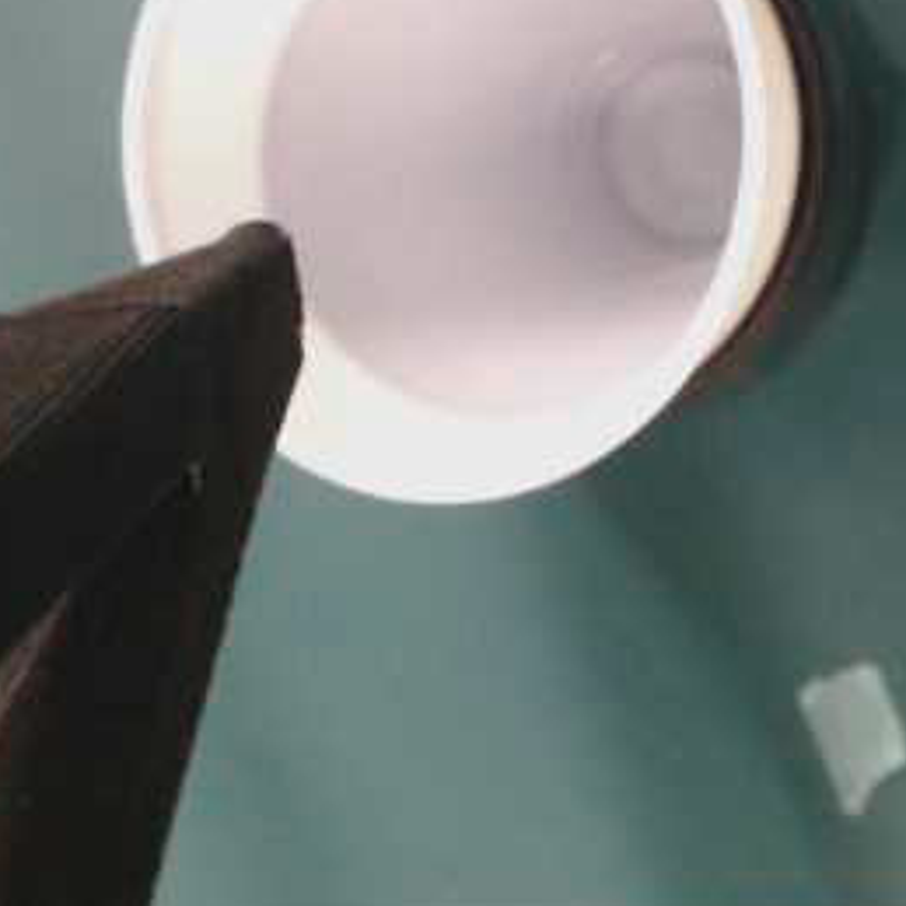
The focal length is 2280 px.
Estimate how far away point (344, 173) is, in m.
0.286
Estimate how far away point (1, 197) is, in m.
0.362
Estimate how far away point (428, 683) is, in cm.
34.4
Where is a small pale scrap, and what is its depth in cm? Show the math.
Position in the image: (848, 708)
Endpoints: (836, 673), (877, 781)
Size in the image = √((877 − 836)² + (781 − 673)²) = 116 px
Actual size ≈ 1.6 cm
Depth = focal length × actual size ÷ size in the image = 2280 × 1.6 ÷ 116 = 31.4 cm
